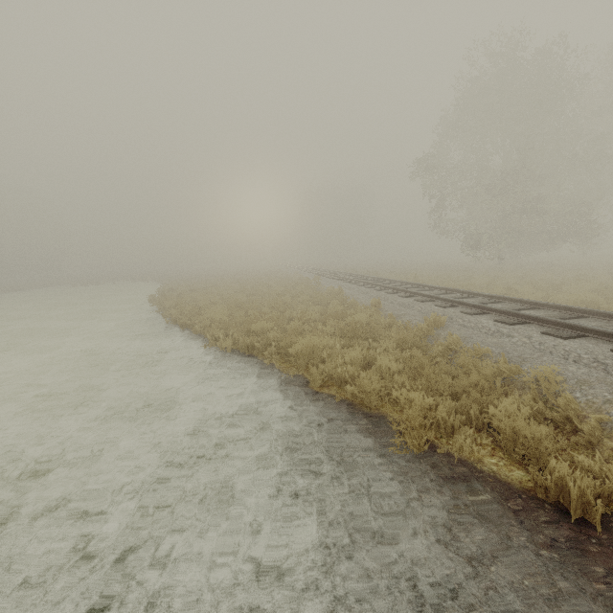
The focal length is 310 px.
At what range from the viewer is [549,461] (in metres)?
3.23

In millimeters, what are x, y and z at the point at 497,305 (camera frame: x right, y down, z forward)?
(5811, -44, 9320)

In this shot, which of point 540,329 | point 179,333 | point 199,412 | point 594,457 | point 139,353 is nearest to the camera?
point 594,457

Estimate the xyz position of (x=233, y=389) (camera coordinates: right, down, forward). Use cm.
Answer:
(-150, 169, 626)

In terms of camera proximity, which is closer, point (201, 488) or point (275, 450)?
point (201, 488)

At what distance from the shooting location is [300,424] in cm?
478

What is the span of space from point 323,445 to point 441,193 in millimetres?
28688

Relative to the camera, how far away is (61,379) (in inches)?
308

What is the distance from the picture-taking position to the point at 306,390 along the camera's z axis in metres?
5.84

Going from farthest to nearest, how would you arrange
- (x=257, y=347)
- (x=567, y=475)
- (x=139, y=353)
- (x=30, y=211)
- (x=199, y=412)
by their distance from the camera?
(x=30, y=211), (x=139, y=353), (x=257, y=347), (x=199, y=412), (x=567, y=475)

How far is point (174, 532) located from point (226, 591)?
928 millimetres

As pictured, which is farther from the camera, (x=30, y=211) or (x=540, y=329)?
(x=30, y=211)

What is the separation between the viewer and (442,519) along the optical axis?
2.98m

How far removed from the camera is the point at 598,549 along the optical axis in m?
2.55

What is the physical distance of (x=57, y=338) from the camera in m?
12.5

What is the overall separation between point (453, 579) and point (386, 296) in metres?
10.6

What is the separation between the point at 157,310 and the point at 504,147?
3034 centimetres

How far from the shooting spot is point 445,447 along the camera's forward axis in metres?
3.91

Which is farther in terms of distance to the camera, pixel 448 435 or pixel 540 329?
pixel 540 329

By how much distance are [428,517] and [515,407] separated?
1670mm

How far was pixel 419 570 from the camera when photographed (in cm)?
256

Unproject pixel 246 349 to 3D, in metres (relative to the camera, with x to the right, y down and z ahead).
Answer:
(-1.58, 1.13, 8.10)
